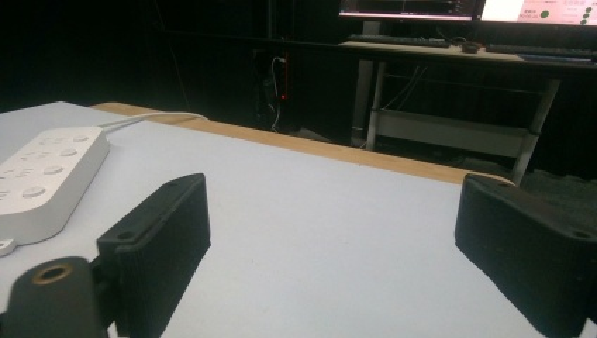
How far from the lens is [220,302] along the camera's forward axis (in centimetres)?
20.5

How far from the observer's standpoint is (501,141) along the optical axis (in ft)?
5.358

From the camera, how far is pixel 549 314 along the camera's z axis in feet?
0.223

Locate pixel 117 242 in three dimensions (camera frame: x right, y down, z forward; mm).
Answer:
(-35, 14, 58)

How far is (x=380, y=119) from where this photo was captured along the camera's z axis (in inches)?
74.00

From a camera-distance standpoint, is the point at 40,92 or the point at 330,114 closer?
the point at 40,92

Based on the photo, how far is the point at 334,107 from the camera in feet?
7.556

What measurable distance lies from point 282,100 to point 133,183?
209.1 cm

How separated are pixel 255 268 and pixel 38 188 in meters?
0.204

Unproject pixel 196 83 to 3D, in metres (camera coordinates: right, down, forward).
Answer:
(-0.548, -0.458, 1.647)

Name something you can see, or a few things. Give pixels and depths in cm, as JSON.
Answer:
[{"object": "power strip", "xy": [44, 178], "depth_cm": 28.4}]

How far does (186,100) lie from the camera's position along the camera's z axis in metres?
1.674

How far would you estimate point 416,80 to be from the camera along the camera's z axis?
2105mm

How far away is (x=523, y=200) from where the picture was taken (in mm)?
79

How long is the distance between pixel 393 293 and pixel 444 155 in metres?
2.247

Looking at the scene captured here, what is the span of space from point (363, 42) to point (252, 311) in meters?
1.452

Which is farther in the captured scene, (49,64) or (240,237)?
(49,64)

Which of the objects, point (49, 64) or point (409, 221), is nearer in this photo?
point (409, 221)
